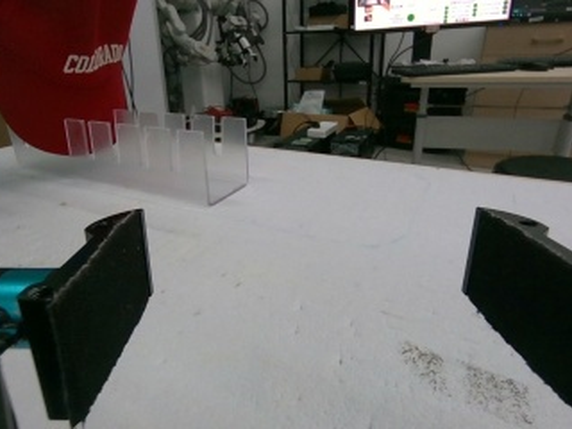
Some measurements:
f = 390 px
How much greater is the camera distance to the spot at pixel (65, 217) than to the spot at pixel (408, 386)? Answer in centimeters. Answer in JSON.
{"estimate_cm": 15.6}

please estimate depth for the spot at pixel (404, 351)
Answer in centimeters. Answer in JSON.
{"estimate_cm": 18.7}

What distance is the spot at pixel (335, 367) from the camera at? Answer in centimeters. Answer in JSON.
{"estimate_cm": 17.8}

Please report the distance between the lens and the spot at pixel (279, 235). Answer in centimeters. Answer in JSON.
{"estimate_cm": 29.5}

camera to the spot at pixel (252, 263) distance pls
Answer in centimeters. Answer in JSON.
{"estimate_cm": 25.8}

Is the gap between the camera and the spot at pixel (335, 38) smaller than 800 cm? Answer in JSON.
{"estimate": true}

